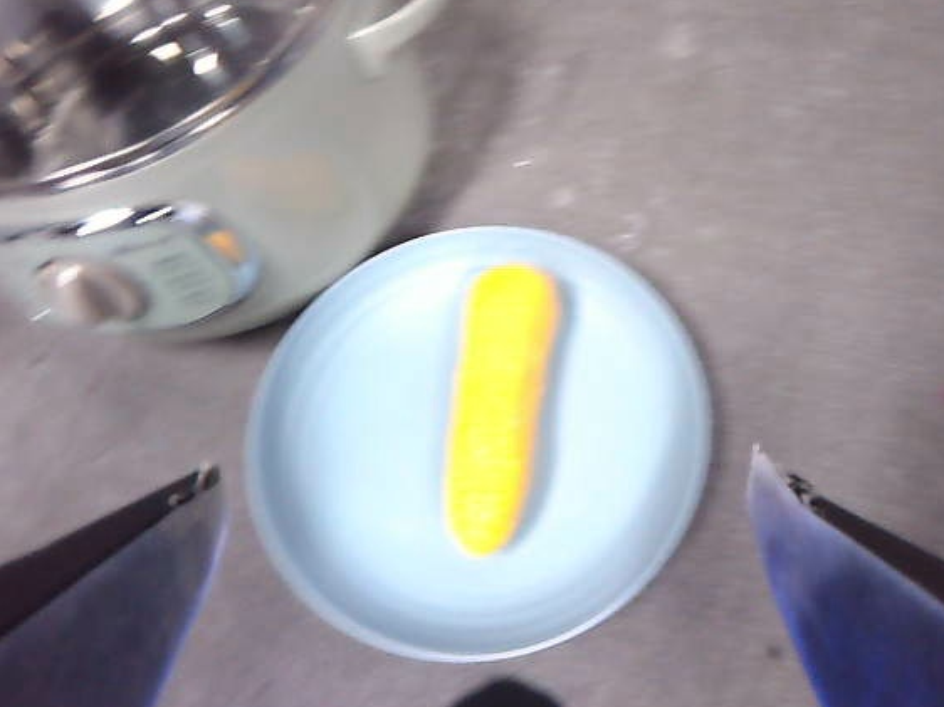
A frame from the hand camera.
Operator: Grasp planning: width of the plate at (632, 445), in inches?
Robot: 7.9 inches.
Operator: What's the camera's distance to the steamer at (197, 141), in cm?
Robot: 28.7 centimeters.
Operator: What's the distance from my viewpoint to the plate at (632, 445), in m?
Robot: 0.330 meters.
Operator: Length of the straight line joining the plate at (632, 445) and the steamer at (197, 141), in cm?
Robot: 21.5 centimeters.
